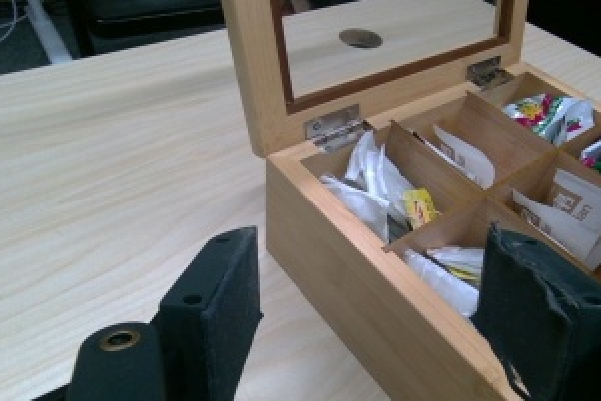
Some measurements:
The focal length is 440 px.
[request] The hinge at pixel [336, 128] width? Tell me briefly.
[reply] Somewhere near 0.7 inches.
